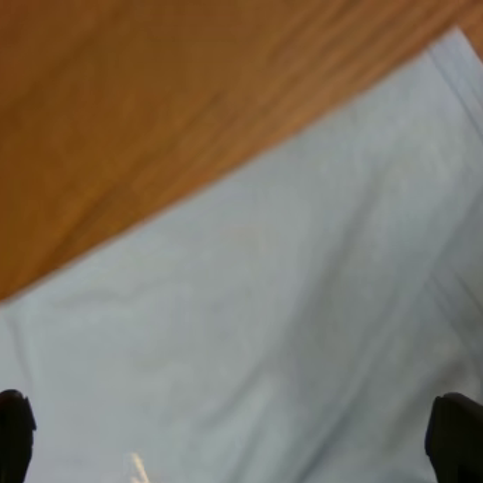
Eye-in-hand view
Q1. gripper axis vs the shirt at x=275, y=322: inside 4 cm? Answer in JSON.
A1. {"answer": false}

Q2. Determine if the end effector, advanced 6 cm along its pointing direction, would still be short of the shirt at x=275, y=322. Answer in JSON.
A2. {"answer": true}

